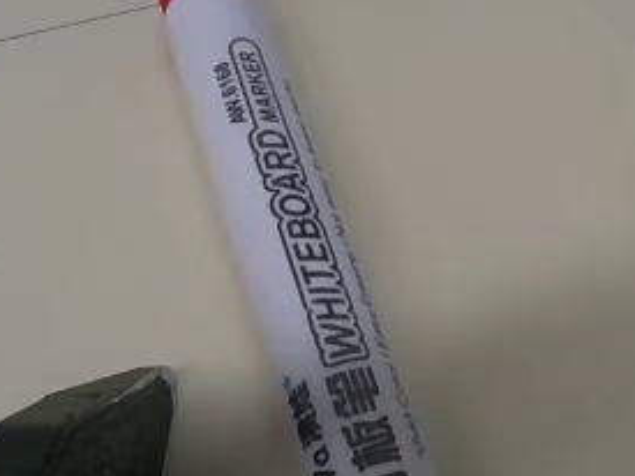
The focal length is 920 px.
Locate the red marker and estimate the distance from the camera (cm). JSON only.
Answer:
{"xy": [333, 451], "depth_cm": 9.0}

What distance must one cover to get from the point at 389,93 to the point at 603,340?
0.153 feet

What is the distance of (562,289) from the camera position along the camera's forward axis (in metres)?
0.110

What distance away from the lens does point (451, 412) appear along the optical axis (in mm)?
103

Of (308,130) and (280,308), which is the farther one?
(308,130)

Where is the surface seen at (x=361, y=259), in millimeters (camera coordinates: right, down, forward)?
(6, 3, 115)

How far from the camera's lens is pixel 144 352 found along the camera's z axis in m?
0.108

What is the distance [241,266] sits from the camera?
0.347ft

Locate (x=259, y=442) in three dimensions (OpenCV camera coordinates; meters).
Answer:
(-0.006, 0.023, 0.101)

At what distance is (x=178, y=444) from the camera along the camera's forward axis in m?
0.102

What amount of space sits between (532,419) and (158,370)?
0.043 meters

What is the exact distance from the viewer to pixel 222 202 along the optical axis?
110 mm

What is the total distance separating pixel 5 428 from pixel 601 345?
0.216 feet

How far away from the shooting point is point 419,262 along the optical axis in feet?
0.374

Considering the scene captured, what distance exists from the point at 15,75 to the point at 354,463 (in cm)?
7.8

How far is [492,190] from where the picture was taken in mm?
119
